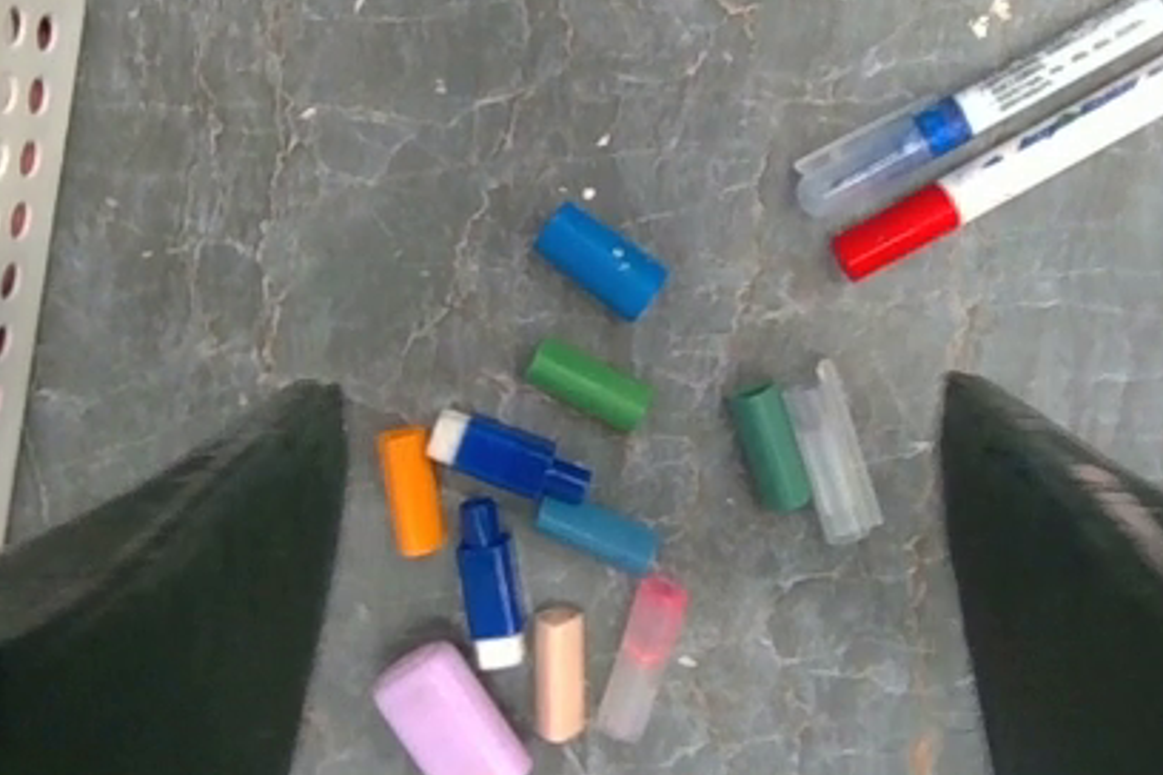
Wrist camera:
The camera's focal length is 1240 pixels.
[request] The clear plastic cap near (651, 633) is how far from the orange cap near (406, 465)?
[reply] 2.9 inches
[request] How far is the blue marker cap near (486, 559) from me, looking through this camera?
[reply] 11.8 inches
